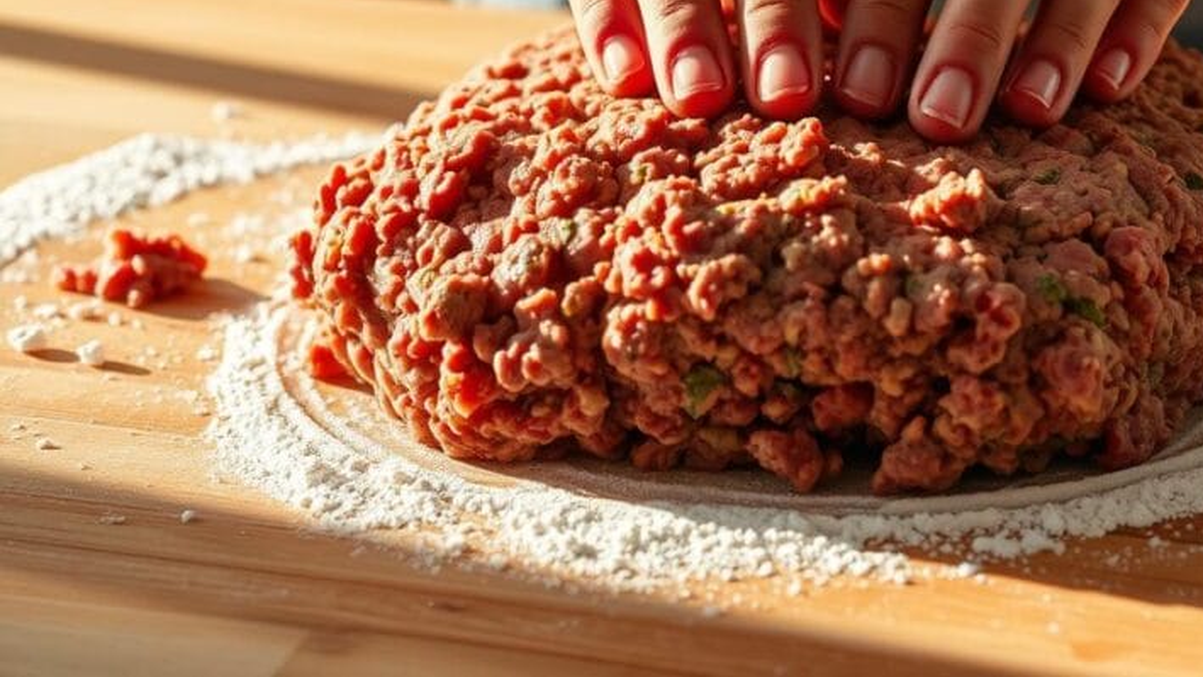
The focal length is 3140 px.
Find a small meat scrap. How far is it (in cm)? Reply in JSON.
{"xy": [136, 268], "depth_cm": 79.5}
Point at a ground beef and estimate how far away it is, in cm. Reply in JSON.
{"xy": [800, 279], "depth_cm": 69.9}
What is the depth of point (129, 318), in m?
0.788
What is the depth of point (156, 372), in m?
0.762
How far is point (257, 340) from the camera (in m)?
0.781
